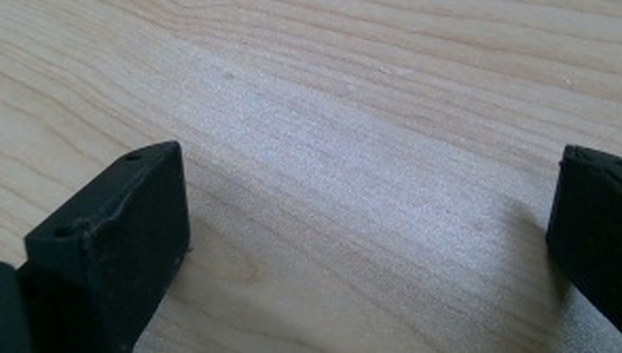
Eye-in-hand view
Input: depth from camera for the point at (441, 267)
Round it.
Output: 10 centimeters
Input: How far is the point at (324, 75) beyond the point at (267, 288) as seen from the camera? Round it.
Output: 2 centimeters
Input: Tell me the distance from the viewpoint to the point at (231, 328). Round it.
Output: 10 centimeters
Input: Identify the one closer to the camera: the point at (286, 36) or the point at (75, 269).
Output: the point at (75, 269)
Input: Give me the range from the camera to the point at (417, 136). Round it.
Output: 11 centimeters
